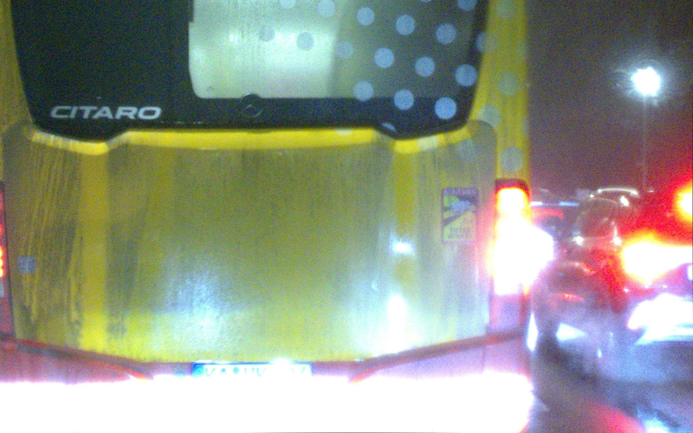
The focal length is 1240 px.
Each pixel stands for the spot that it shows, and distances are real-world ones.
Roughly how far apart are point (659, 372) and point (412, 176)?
5.36 m

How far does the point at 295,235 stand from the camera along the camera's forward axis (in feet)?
17.6

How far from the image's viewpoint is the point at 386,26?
535 cm

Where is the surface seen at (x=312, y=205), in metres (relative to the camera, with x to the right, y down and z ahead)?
(-0.14, -0.03, 5.34)

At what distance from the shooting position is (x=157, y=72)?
17.5 ft

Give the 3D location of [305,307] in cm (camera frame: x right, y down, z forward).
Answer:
(-17, 41, 536)

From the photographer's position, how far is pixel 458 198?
541 centimetres

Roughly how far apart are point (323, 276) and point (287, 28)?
1.08m

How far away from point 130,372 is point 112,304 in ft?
1.01

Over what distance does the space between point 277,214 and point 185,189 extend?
0.41 metres

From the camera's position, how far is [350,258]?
17.7ft

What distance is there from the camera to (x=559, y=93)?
5367mm

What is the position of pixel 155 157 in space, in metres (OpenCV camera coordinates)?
(-0.81, -0.23, 5.35)

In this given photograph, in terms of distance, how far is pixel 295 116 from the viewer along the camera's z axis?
17.6 feet

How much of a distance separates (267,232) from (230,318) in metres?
0.40

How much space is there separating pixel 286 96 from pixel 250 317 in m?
0.96

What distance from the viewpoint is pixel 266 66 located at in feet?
17.5

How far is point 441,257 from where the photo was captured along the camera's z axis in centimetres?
537
